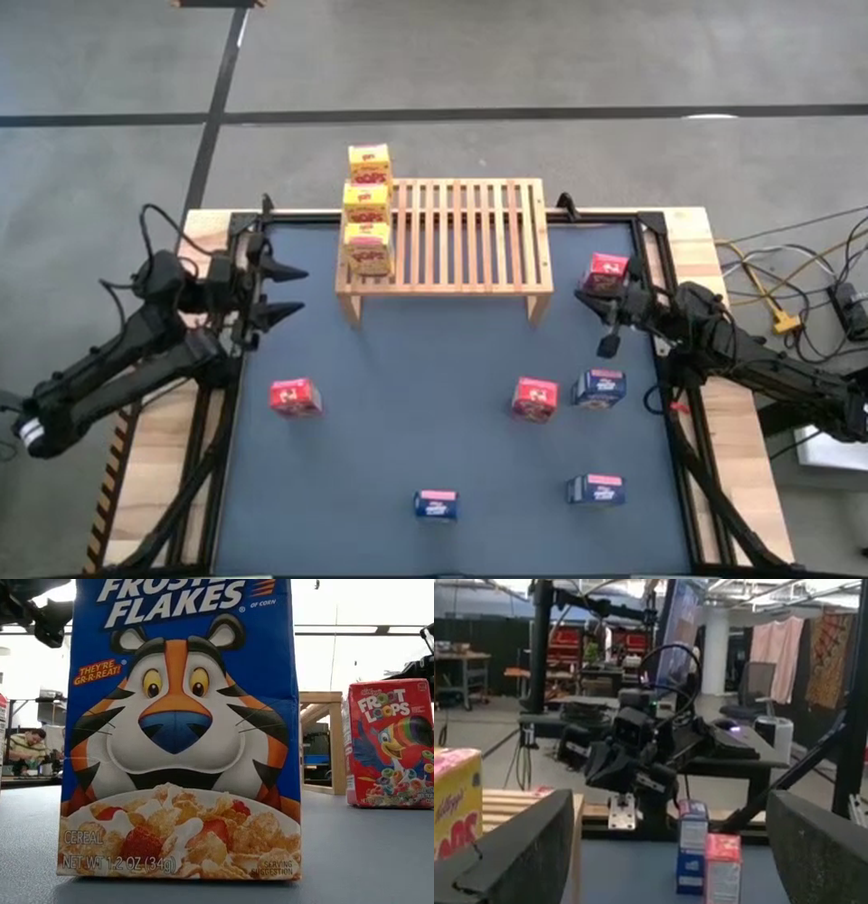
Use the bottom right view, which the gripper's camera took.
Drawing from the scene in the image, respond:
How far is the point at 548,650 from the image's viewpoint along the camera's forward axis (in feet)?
4.13

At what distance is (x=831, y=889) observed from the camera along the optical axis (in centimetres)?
7.9

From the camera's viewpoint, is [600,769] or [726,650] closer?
[600,769]

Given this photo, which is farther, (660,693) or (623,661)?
(623,661)

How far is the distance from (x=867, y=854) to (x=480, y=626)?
238.72 inches

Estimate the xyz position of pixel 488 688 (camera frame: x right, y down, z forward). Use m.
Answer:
(-2.233, -0.731, 5.720)

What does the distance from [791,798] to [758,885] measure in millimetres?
613

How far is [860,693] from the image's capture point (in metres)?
0.76

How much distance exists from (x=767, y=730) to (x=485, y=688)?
4.79 metres

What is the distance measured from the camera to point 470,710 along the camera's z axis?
563.6 cm

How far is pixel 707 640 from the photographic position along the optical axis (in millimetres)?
5352

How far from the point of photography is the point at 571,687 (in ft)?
16.68

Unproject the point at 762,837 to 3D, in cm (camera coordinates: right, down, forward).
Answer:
(20.7, 17.9, 80.2)

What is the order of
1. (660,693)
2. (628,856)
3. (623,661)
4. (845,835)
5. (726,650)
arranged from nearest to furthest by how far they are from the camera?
(845,835) → (628,856) → (660,693) → (623,661) → (726,650)

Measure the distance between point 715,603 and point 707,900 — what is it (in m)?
5.23

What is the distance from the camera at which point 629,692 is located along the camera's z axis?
0.70 metres

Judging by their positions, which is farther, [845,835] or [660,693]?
[660,693]

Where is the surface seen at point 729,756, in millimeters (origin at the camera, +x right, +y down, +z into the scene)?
(219, 41, 1202)

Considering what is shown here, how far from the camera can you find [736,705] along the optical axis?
5.43 metres

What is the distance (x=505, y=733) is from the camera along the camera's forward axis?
16.625 feet

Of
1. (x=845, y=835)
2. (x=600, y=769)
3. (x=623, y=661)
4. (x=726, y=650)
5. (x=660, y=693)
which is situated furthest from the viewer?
(x=726, y=650)

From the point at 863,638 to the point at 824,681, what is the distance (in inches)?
166.24

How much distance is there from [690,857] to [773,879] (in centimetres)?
16.4
